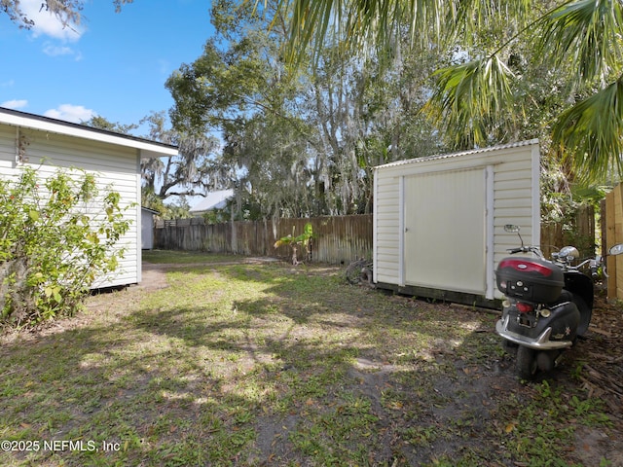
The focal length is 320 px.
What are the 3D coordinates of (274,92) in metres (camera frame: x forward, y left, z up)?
(11.48, 1.33, 5.01)

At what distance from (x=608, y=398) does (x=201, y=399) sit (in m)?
3.05

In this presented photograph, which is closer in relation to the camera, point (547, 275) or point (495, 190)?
point (547, 275)

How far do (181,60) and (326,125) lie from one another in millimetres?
6529

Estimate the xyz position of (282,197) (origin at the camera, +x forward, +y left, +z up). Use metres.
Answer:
(13.44, 1.20, 1.48)

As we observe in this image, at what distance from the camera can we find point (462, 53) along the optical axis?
915 centimetres

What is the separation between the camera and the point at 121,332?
13.1 feet

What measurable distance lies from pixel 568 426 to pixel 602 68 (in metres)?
3.15

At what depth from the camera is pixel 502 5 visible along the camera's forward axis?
8.39 feet

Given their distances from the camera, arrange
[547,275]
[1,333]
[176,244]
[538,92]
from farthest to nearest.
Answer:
[176,244]
[538,92]
[1,333]
[547,275]

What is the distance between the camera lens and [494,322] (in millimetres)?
4184

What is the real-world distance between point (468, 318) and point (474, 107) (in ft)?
9.04

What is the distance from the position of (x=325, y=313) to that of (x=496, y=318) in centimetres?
233

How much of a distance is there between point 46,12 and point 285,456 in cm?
766

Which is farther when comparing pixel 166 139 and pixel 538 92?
pixel 166 139

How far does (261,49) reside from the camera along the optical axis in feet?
36.7

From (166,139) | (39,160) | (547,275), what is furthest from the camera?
(166,139)

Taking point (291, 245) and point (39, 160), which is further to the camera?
point (291, 245)

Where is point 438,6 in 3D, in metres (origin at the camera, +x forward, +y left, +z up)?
(2.04, -0.81, 1.44)

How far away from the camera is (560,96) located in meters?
6.73

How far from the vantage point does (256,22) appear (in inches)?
434

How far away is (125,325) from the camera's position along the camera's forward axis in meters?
4.27

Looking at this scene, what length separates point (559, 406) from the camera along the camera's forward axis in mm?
2318
